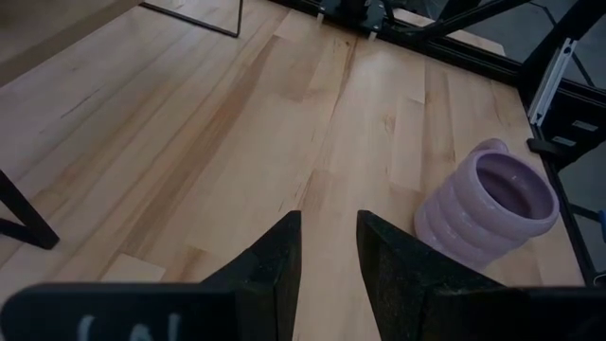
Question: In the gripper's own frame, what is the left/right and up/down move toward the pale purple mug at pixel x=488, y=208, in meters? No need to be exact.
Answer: right: 0.14; down: 0.06

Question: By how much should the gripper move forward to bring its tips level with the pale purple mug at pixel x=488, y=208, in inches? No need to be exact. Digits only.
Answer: 5

